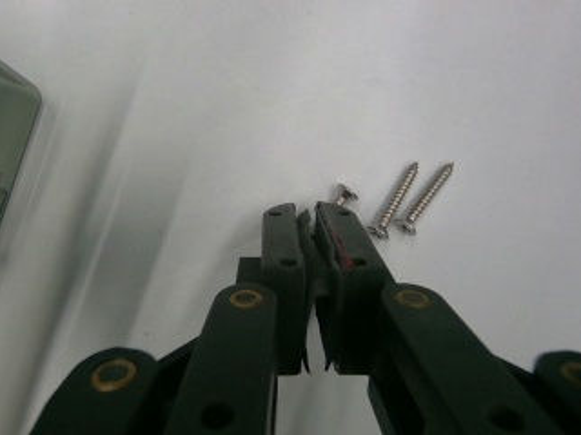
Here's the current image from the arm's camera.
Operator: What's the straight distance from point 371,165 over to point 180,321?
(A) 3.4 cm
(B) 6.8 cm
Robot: B
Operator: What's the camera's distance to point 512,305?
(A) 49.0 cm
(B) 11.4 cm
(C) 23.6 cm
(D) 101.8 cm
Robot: B
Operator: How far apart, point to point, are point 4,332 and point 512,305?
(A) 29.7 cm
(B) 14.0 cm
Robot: B
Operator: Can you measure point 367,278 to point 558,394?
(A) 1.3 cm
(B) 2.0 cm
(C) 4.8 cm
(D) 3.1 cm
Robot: D
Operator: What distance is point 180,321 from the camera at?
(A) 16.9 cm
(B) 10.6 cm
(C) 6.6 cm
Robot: B
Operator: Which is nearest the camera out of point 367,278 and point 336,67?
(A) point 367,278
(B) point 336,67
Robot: A
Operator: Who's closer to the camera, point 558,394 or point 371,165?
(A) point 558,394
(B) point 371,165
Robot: A
